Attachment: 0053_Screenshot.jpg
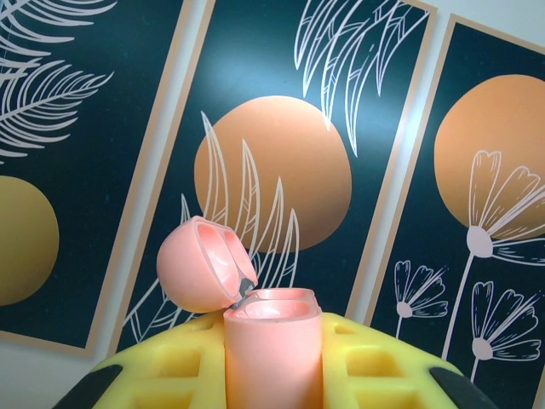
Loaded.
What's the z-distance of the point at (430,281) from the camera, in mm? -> 519
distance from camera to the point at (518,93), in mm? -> 526
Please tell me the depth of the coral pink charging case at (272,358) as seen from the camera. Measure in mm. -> 67
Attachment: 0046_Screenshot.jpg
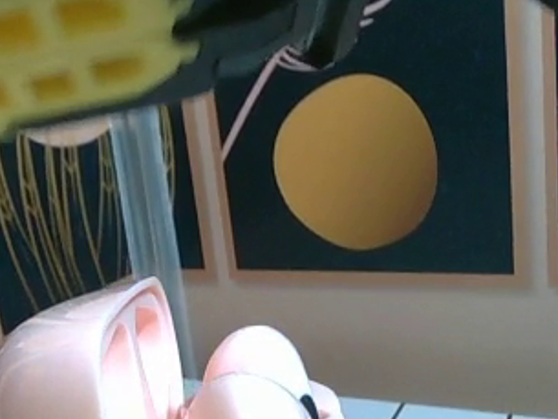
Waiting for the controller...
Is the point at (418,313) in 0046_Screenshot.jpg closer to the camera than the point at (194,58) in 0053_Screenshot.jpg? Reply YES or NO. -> NO.
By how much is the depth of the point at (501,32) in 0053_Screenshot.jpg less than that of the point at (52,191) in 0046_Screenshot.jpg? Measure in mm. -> 219
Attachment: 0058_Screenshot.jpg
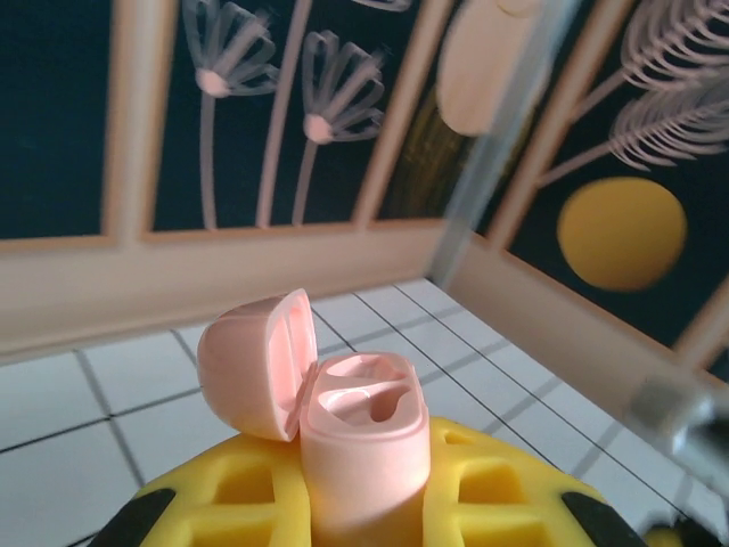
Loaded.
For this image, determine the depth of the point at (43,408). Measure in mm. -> 392
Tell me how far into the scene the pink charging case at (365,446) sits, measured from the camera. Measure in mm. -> 62
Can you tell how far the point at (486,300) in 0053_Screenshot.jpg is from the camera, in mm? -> 531
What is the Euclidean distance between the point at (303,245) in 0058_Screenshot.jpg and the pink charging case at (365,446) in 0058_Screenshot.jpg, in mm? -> 600
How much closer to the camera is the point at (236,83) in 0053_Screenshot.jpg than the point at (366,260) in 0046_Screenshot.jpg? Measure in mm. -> 293
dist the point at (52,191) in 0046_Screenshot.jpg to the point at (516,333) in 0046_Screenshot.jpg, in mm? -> 489
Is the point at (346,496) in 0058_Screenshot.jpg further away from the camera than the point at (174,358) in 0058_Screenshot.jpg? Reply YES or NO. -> NO.
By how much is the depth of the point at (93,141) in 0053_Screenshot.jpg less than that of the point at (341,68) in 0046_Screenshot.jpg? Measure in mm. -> 282
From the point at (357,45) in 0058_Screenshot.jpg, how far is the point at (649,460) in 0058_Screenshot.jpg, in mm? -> 657
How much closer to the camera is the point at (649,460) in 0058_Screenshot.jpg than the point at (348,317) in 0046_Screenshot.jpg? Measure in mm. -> 188
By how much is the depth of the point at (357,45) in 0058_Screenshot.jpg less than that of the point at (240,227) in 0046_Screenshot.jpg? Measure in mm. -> 297
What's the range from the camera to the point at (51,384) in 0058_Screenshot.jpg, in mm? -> 416
